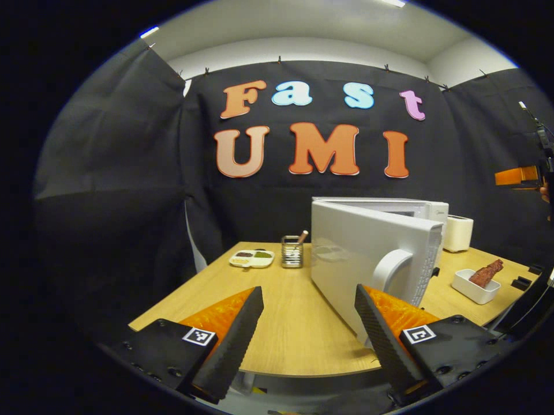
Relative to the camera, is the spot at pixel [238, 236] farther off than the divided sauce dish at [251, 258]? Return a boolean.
true
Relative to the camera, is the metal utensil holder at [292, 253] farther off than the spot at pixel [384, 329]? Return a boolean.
true
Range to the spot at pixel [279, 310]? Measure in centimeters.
35 centimeters
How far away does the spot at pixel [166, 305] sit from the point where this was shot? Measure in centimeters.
33 centimeters
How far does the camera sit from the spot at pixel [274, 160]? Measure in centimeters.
94 centimeters
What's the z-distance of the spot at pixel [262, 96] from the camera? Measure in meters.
0.94 meters
